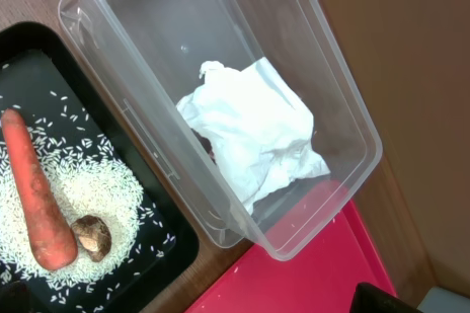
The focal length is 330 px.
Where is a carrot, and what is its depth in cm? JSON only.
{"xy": [53, 241], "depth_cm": 28.2}
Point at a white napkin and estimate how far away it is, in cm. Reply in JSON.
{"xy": [244, 110], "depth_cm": 34.9}
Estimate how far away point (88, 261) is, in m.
0.332
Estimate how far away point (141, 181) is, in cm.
35.7
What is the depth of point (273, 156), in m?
0.368
